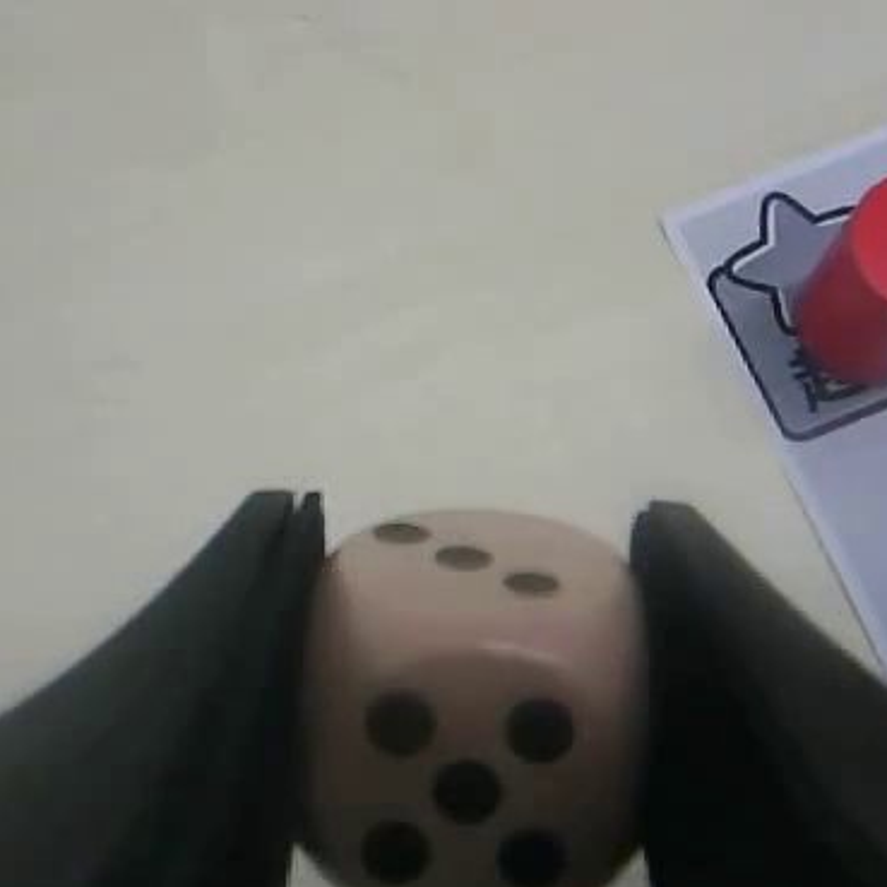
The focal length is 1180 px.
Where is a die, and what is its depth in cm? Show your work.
Location: (472, 727)
Edges: (304, 722), (640, 722)
Apparent size = 640 - 304 = 336 px
Real size ≈ 2.9 cm
Depth = focal length * real size / apparent size = 1180 * 2.9 / 336 = 10.2 cm
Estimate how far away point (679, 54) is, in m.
0.33
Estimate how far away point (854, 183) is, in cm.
31.5
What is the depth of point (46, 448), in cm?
30.1
